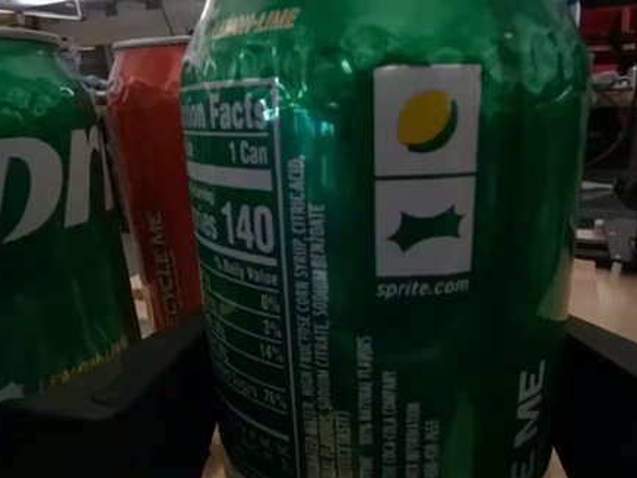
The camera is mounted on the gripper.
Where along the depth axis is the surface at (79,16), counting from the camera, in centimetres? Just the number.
464.3
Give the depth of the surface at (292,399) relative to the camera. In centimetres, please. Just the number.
7.0
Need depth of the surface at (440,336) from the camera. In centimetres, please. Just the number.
6.5
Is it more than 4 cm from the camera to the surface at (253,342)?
Yes.
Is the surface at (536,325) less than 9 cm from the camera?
Yes.
